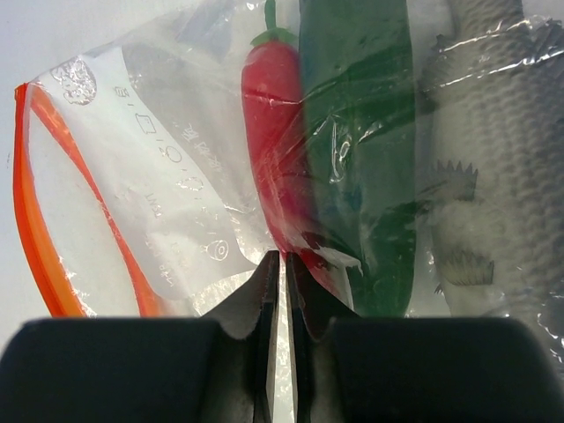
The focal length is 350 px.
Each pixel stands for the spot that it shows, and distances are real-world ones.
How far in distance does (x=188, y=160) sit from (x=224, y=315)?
10.7cm

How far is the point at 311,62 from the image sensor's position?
13.6cm

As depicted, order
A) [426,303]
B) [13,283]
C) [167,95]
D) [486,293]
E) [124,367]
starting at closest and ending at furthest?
[124,367], [486,293], [426,303], [167,95], [13,283]

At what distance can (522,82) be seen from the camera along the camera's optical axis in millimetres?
126

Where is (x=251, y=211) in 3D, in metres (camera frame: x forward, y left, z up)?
(0.173, 0.017, 0.002)

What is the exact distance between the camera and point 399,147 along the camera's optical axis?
133mm

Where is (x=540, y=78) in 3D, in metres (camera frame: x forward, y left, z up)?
(0.125, -0.094, 0.050)

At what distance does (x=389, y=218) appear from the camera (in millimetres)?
133

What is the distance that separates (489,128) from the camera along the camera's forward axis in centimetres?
12.5

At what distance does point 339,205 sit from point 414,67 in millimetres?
70

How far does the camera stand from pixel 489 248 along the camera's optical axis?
0.122 metres

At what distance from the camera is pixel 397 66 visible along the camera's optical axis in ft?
0.428

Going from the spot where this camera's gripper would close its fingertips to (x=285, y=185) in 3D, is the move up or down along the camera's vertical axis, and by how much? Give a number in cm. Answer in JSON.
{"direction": "up", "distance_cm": 3.2}

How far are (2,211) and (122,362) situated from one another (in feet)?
0.966

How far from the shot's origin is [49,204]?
0.234m

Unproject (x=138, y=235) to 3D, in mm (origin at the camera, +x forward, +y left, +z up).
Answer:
(169, 72, -10)

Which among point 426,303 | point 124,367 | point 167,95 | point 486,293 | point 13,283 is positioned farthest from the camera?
point 13,283

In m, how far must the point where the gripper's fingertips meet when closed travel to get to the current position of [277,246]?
0.012

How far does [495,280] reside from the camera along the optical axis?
0.123 metres

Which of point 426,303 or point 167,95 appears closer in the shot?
point 426,303

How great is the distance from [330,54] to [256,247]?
94 mm

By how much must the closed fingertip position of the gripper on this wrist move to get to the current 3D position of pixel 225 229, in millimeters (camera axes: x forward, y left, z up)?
(21, 28, 12)

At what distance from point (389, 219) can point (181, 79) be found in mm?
130

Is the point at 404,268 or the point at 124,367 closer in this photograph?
the point at 124,367

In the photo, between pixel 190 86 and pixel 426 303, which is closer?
pixel 426 303

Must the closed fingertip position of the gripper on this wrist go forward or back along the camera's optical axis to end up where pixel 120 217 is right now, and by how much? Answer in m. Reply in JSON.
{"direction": "forward", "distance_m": 0.022}

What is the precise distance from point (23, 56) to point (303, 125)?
0.207m
